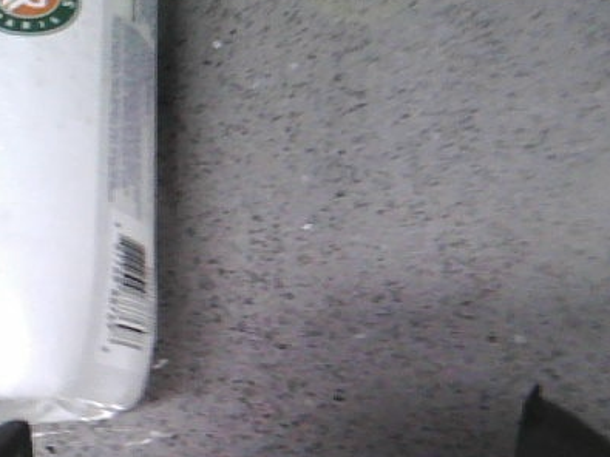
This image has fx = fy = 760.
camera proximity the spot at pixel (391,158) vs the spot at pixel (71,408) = the spot at pixel (71,408)
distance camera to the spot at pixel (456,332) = 26.3 centimetres
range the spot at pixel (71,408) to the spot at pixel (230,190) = 10.4 centimetres
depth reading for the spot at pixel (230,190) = 28.1 centimetres
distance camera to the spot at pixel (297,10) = 31.1 centimetres
